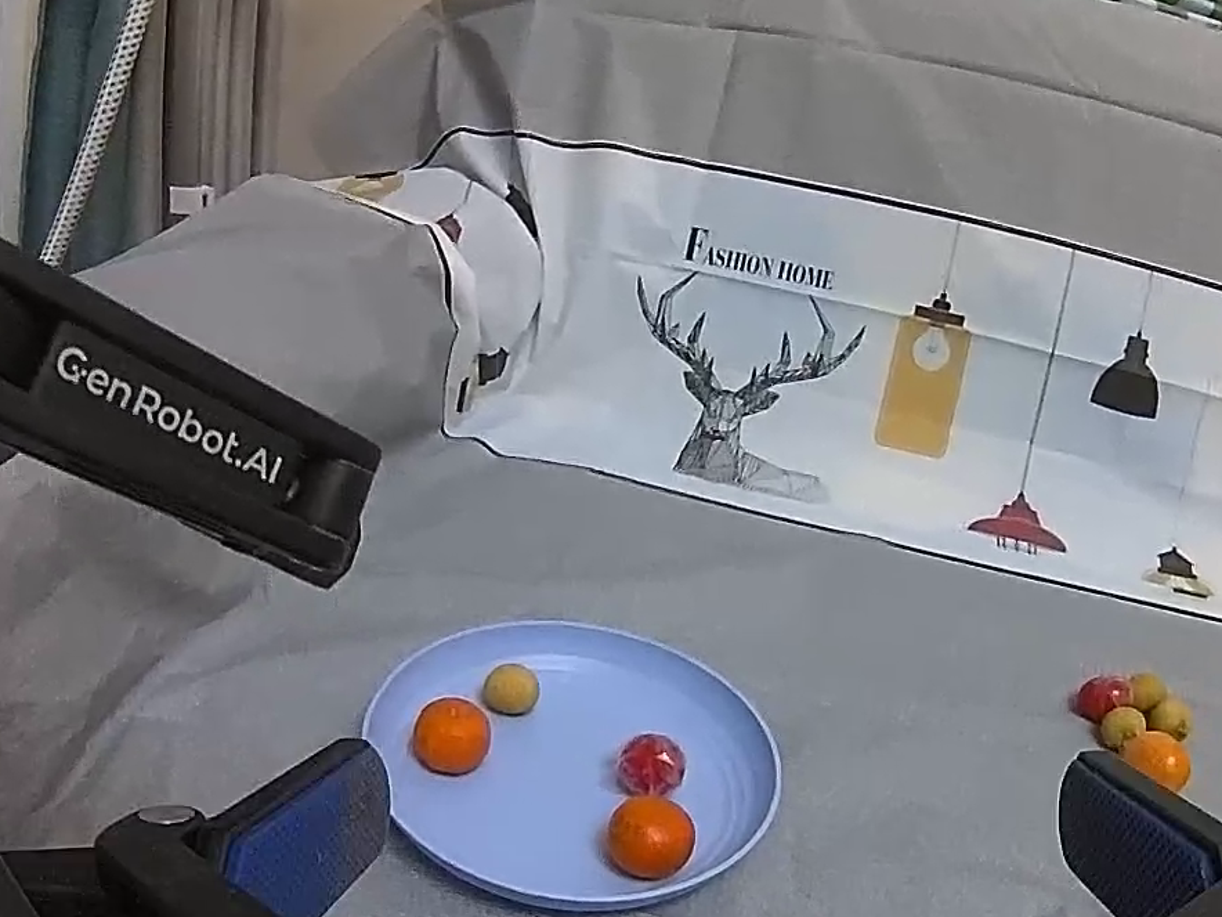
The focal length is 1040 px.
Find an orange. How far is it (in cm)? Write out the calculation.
Position in the image: (649, 836)
Edge pixels: (606, 835), (694, 841)
Apparent size = √((694 − 606)² + (841 − 835)²) = 88 px
Actual size ≈ 3.8 cm
Distance from the camera = focal length × actual size ÷ apparent size = 1040 × 3.8 ÷ 88 = 44.9 cm
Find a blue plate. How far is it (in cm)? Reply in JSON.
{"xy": [517, 829], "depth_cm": 44.5}
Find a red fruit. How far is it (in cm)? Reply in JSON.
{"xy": [649, 766], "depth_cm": 47.1}
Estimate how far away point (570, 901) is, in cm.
39.3
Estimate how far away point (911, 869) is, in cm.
46.5
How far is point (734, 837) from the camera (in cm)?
45.4
